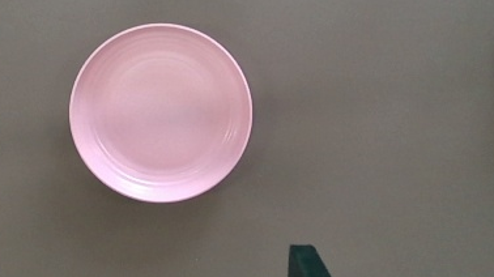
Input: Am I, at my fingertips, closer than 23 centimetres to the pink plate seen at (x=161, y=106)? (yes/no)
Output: No.
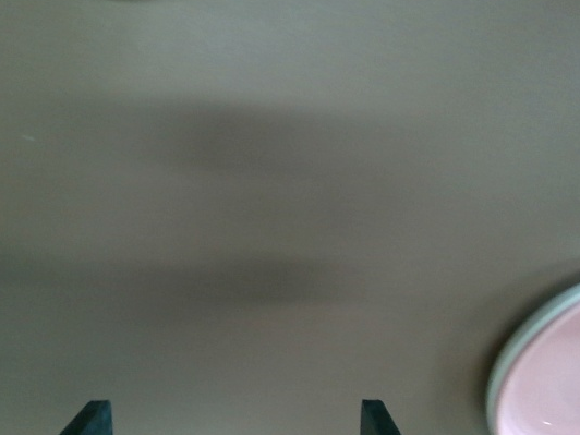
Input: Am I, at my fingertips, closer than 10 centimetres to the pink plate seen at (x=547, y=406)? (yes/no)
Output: No.
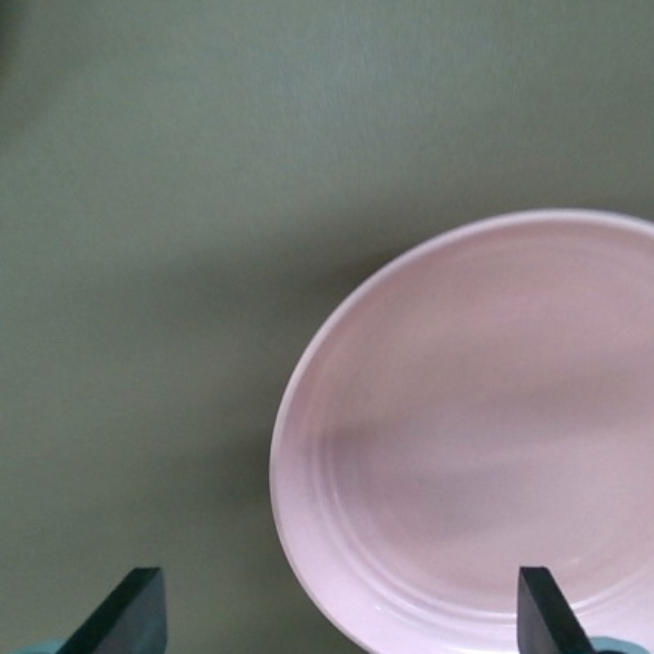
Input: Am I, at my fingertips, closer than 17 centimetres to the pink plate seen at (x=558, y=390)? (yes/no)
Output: Yes.
